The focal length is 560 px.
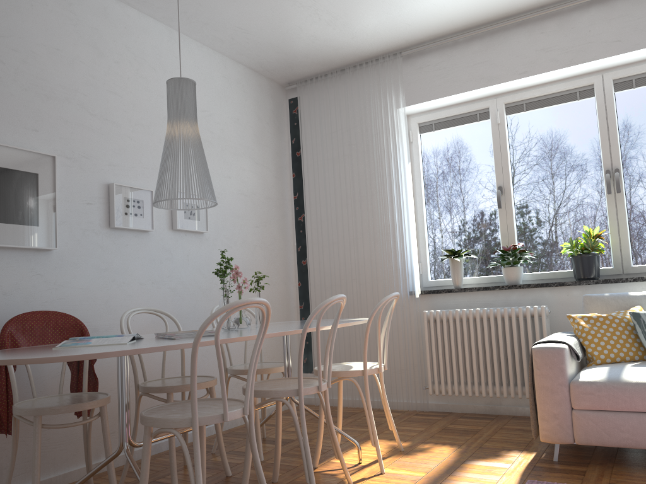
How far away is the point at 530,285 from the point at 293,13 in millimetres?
2548

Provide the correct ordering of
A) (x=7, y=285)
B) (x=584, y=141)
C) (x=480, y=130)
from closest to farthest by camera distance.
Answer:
(x=7, y=285)
(x=584, y=141)
(x=480, y=130)

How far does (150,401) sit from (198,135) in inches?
72.2

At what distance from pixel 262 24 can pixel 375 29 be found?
0.85 m

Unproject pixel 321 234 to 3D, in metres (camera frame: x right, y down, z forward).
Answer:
(-0.01, -0.15, 4.85)

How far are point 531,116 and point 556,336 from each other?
191 cm

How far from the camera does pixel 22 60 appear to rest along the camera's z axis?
3013 millimetres

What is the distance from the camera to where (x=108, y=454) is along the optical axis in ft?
8.25

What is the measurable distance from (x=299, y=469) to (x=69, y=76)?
8.48 ft

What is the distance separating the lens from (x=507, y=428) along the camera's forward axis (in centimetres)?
366

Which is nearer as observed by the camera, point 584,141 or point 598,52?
point 598,52

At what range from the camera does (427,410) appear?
429cm

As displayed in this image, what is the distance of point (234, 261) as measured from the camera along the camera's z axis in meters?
4.36

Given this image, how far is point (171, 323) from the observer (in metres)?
3.74

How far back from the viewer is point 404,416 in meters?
4.21

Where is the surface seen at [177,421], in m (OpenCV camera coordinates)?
(-0.50, 0.59, 1.93)

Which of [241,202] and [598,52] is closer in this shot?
[598,52]

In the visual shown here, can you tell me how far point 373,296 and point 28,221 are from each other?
2610mm

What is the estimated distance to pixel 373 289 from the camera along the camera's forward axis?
4.57 metres

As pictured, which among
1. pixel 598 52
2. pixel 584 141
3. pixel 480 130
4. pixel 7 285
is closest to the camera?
pixel 7 285

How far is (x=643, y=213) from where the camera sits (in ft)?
12.8

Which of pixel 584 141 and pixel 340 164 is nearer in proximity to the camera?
pixel 584 141

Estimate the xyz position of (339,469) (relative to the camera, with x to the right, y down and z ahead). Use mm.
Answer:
(89, 1156, 2963)
